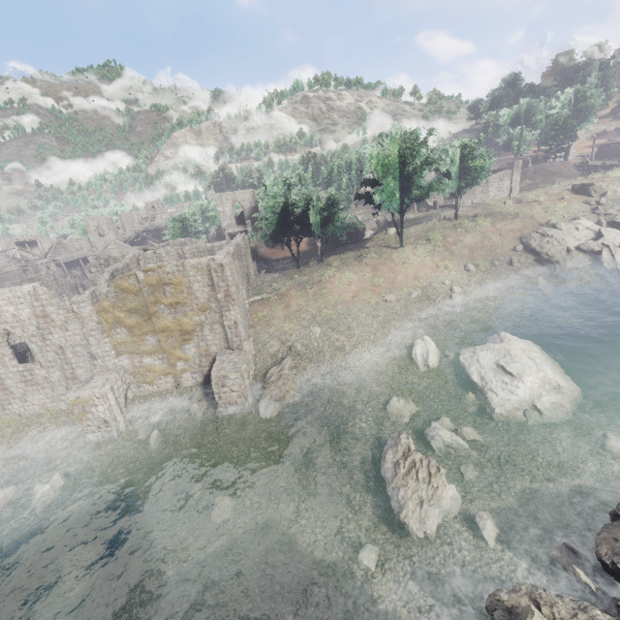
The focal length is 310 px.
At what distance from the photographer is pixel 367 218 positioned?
2463 inches

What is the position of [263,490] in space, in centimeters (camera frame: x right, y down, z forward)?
(-238, 936, 1606)

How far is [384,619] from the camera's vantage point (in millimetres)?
10320

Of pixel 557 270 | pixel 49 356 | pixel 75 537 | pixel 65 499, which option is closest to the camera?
pixel 75 537

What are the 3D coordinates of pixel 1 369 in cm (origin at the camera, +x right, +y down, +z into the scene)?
(-2239, 432, 2250)

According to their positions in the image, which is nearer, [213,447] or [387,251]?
[213,447]

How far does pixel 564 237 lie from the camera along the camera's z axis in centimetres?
3312

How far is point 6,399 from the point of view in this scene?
23266 millimetres

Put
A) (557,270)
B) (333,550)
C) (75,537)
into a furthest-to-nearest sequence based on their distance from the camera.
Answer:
(557,270)
(75,537)
(333,550)

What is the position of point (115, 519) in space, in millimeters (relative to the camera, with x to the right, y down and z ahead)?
(-10260, 11079, 16375)

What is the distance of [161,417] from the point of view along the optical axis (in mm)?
22266

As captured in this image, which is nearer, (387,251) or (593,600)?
(593,600)

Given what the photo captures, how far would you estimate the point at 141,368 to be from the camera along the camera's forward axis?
23656 millimetres

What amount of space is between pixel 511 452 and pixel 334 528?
9446 millimetres

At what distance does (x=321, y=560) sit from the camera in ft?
41.1

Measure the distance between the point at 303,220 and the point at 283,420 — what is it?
24670 mm

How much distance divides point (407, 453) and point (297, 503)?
5.81 m

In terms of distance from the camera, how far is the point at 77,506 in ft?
57.1

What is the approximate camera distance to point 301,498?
15188mm

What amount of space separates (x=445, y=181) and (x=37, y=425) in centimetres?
4587

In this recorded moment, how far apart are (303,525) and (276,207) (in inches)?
1264

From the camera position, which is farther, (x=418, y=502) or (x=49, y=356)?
(x=49, y=356)

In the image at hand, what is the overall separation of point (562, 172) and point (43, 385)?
72403 millimetres
